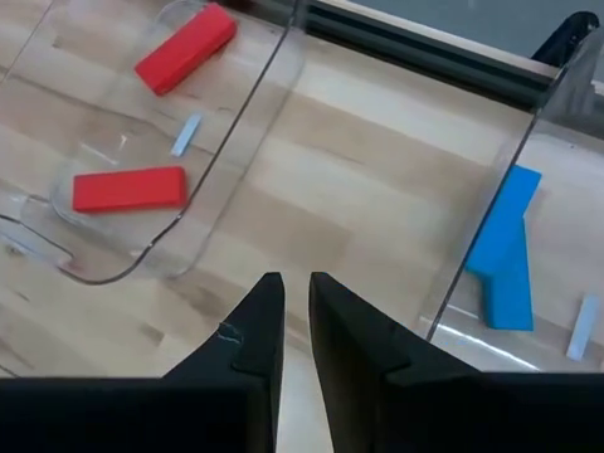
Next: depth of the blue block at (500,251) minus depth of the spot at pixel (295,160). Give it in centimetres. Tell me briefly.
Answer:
Looks like -4.7 centimeters.
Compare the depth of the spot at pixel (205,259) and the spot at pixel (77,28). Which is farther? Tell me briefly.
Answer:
That would be the spot at pixel (77,28).
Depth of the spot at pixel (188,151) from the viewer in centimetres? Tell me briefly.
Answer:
It's about 33.0 centimeters away.
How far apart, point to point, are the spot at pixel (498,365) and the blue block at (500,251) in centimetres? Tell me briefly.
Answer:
I'd say 7.7 centimeters.
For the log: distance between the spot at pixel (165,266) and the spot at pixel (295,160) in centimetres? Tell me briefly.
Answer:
Roughly 13.2 centimeters in a straight line.
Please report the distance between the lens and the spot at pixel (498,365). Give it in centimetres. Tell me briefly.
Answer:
Looks like 28.4 centimeters.
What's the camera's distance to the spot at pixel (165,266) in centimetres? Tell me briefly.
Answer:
Approximately 31.2 centimeters.
